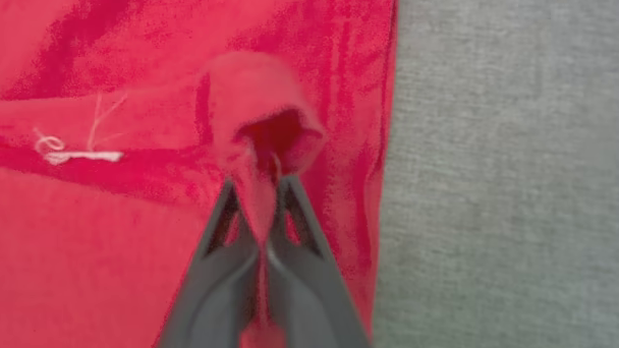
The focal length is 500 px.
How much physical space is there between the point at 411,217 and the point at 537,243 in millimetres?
33

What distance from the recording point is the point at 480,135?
0.149 metres

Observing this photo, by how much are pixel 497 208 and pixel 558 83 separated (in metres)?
0.042

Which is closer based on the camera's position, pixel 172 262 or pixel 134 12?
pixel 172 262

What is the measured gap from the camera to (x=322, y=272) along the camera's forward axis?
79 millimetres

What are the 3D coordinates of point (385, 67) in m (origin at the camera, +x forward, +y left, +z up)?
(0.156, -0.023, 0.033)

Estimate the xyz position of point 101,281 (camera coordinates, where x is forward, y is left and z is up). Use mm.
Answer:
(147, 63, -33)

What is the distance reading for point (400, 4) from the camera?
16.5 centimetres

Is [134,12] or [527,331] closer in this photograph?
[527,331]

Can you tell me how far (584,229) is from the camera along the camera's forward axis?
14.0 centimetres

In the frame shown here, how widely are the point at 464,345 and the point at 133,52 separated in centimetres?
13.9

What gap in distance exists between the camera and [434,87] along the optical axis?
0.155m

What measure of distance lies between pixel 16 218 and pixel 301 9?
114mm

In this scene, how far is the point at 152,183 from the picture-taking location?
0.506ft

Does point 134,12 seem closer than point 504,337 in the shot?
No

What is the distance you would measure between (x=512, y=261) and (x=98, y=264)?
11.8cm

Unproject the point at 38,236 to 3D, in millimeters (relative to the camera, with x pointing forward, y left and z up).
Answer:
(150, 85, -20)

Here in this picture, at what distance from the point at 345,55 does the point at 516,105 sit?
0.171 ft

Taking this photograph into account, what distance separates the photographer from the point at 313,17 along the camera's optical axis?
0.527 ft

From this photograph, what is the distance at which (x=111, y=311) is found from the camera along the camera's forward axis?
14.5 centimetres

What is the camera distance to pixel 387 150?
0.150 meters
